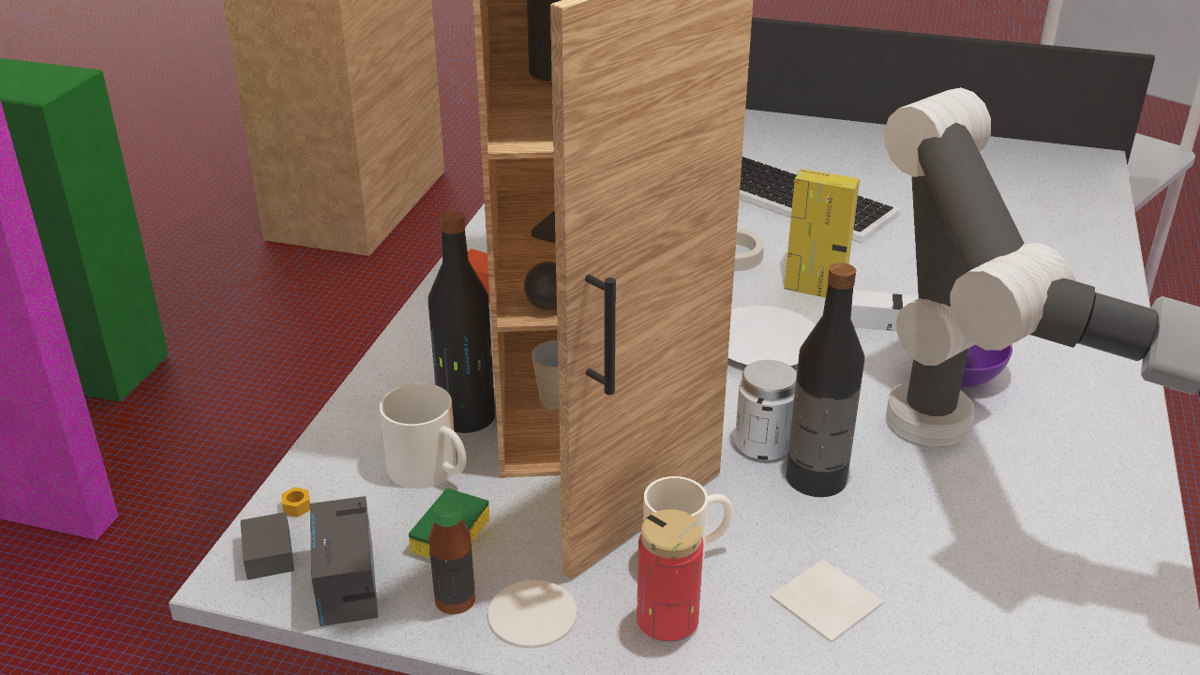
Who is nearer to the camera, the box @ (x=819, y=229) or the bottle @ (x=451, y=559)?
the bottle
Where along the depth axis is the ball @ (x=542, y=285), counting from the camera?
roughly 1.42 m
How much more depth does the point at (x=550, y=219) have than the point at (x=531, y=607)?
roughly 0.27 m
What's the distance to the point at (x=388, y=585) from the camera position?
roughly 1.39 m
